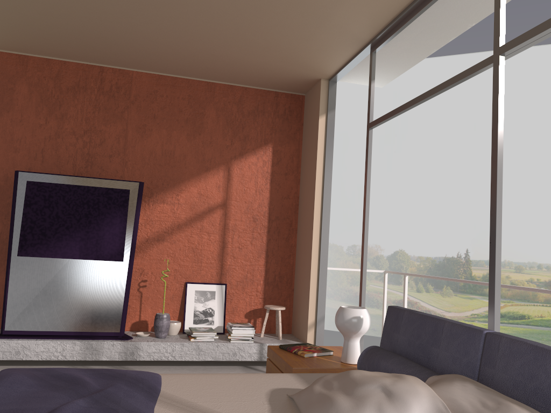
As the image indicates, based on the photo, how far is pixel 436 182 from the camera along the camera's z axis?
2098 cm

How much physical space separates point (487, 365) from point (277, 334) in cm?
368

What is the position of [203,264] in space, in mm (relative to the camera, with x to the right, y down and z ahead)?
(-812, 660, 5391)

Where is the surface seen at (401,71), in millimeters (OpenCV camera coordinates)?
(1304, -1404, 4951)

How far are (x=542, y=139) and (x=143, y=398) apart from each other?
831 inches

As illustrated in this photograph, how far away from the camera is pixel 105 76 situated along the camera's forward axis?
528 cm

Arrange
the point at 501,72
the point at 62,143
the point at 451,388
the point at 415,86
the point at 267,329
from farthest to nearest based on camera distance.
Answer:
1. the point at 415,86
2. the point at 267,329
3. the point at 62,143
4. the point at 501,72
5. the point at 451,388

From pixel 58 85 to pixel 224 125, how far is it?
6.00ft

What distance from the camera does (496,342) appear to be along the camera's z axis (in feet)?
6.16

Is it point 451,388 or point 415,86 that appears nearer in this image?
point 451,388

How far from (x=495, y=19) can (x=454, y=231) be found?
1901 cm

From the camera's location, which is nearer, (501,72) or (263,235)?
(501,72)

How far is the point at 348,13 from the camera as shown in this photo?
151 inches

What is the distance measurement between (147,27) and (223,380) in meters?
3.25

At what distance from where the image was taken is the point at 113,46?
476cm

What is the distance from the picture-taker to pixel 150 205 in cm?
529

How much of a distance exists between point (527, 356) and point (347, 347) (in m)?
1.36

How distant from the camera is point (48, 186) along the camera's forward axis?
4.68 metres

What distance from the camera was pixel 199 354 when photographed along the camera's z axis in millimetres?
4744

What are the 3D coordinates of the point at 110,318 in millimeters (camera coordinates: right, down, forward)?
(-1614, 1094, 4655)

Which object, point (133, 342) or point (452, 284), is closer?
point (133, 342)

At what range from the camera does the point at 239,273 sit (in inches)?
216

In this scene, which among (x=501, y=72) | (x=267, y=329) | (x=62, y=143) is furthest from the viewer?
(x=267, y=329)
